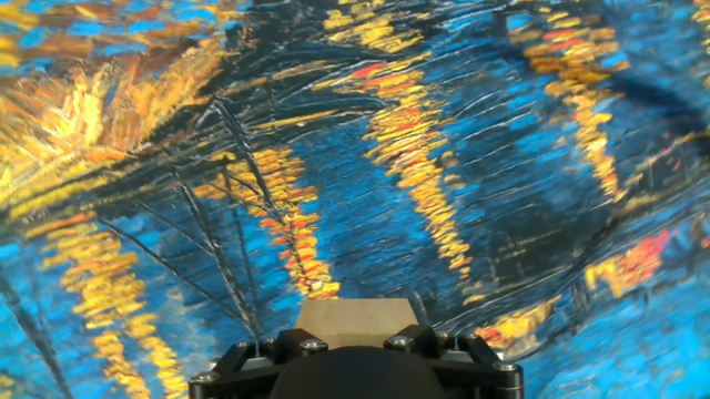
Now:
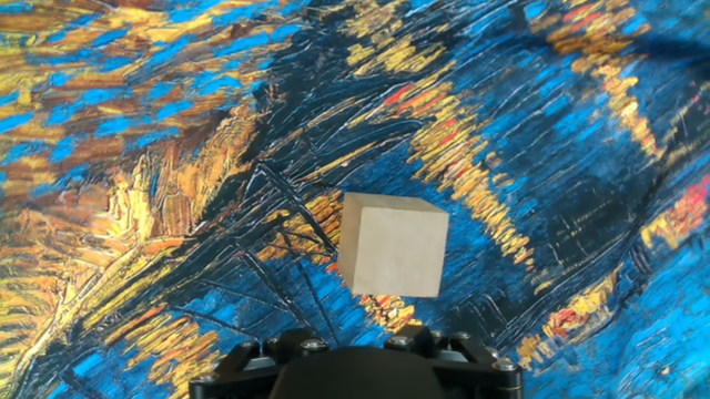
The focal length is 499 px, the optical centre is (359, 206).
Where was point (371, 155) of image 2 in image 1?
[328, 123]
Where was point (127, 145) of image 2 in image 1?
[94, 50]
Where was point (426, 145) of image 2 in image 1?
[384, 127]
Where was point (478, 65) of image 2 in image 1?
[452, 63]
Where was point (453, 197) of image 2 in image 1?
[399, 184]
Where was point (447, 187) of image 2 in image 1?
[395, 173]
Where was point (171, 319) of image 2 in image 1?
[96, 231]
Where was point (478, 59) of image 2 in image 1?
[453, 56]
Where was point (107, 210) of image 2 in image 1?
[60, 106]
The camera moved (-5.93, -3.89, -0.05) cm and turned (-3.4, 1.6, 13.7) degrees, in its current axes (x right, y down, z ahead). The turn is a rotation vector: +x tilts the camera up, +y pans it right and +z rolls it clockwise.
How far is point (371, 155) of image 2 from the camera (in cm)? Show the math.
In image 1: (328, 123)
Lens distortion: small
Corrected for the turn = (328, 123) rotated by (3.4, -1.6, -13.7) degrees = (291, 104)
Parallax in x = 291 - 371 = -80 px
Pixels from centre = 291 - 359 = -68 px
Depth = (focal length × move right - pixels from centre × move ahead) / parallax = (499 × (-5.93) - (-68) × (-0.05)) / (-80) = (-2959.07 - 3.4) / (-80) = -2962.47 / (-80) = 37.0 cm
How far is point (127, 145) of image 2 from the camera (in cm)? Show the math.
In image 1: (94, 50)
Lens distortion: small
Corrected for the turn = (94, 50) rotated by (3.4, -1.6, -13.7) degrees = (37, 86)
Parallax in x = 37 - 127 = -90 px
Pixels from centre = 37 - 359 = -322 px
Depth = (focal length × move right - pixels from centre × move ahead) / parallax = (499 × (-5.93) - (-322) × (-0.05)) / (-90) = (-2959.07 - 16.1) / (-90) = -2975.17 / (-90) = 33.1 cm
